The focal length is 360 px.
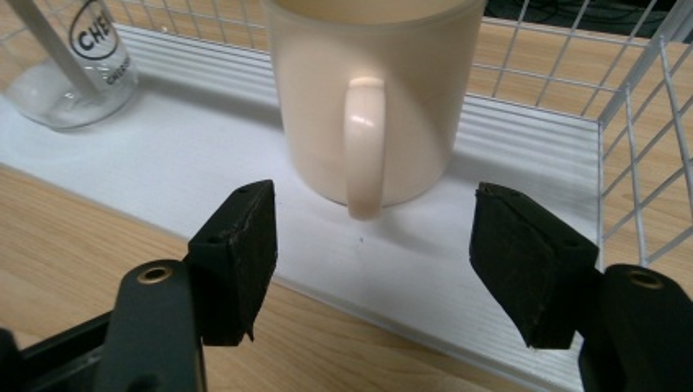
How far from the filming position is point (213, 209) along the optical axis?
17.8 centimetres

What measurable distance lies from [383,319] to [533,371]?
0.187ft

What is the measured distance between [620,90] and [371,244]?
0.159m

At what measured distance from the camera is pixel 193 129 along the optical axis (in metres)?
0.215

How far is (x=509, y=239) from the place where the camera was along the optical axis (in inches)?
3.36

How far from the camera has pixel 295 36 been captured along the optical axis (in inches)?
4.49

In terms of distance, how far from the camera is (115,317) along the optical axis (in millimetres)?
56

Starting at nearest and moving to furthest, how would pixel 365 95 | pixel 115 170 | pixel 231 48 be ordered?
pixel 365 95, pixel 115 170, pixel 231 48

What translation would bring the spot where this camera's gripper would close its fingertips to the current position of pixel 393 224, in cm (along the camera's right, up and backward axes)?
(1.3, -0.7, -5.5)

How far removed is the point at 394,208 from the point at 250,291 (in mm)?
104

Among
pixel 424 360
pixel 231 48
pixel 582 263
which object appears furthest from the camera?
pixel 231 48

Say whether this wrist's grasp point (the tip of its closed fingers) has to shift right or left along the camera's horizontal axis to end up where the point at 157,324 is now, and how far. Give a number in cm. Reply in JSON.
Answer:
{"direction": "left", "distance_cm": 3.8}

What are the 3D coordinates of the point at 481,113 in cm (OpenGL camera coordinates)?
(8.0, 4.9, -21.0)

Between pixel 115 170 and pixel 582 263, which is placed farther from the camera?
pixel 115 170

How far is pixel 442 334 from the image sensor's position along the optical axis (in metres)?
0.137

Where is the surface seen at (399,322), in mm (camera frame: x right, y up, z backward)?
(21, -50, -140)

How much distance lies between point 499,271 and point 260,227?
2.40 inches

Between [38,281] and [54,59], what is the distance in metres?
0.115

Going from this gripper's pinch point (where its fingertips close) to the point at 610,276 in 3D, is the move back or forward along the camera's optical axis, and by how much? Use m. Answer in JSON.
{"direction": "back", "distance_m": 0.045}

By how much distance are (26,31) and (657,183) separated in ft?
1.095

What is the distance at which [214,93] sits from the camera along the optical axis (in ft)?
0.769

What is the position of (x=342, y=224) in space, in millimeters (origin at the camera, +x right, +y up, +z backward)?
(-2, -14, -168)

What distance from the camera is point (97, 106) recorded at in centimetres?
21.2

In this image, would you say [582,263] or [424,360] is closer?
[582,263]

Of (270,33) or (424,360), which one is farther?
(424,360)

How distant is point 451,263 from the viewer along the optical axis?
0.154 m

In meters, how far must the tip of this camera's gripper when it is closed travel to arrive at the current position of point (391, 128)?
0.035
